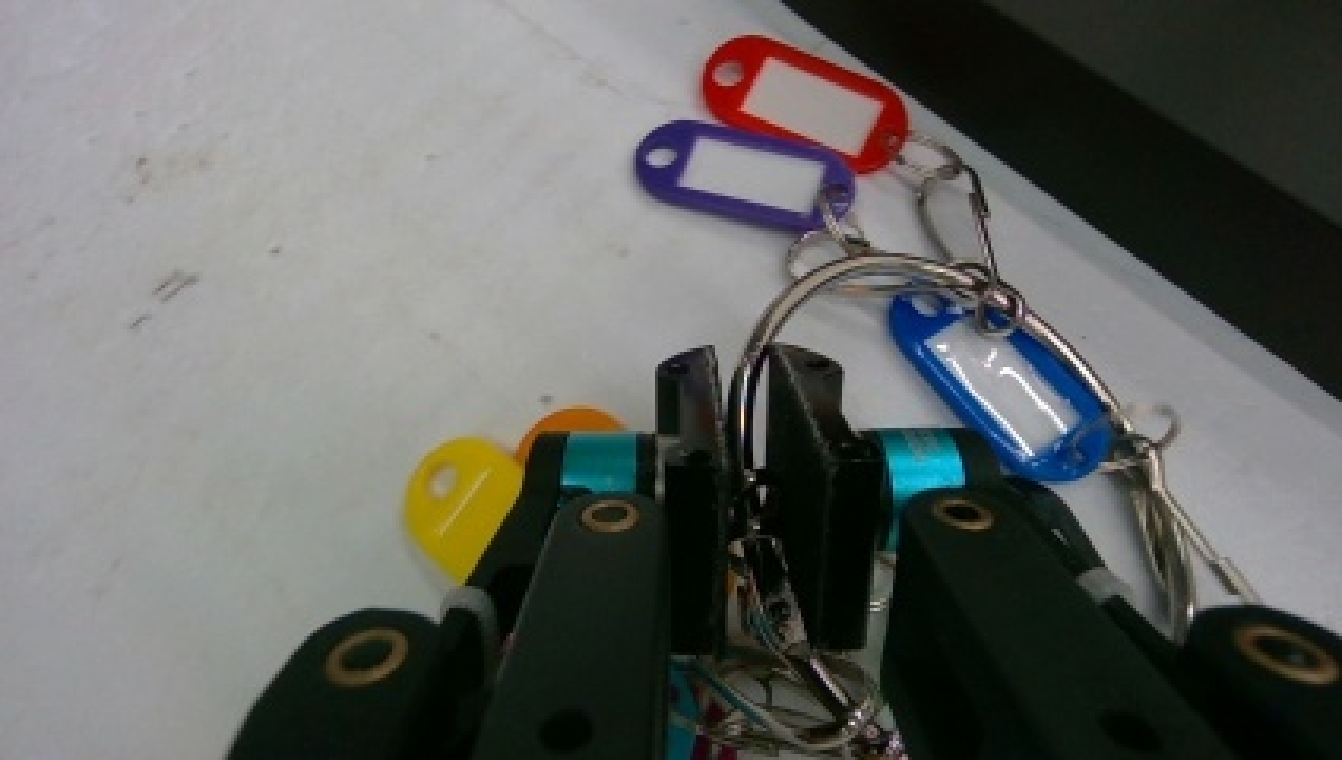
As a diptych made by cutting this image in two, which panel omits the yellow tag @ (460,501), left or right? Right.
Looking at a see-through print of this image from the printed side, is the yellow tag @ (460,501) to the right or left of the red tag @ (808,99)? Left.
